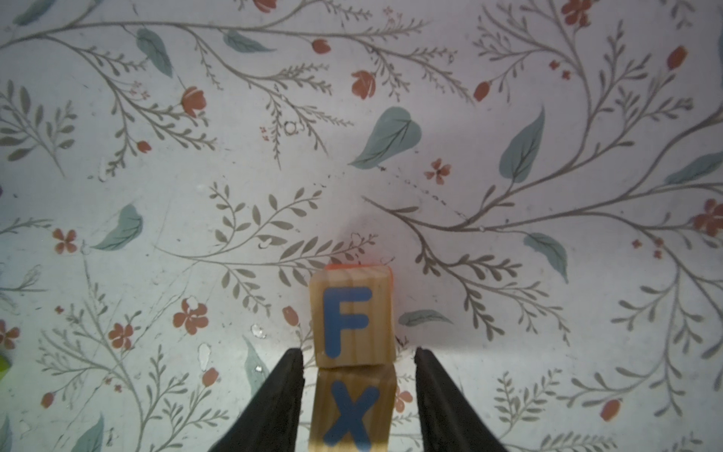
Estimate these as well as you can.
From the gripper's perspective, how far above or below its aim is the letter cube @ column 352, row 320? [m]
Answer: up 0.018 m
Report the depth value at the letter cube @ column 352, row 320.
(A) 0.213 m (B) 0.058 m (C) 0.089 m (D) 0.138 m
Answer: C
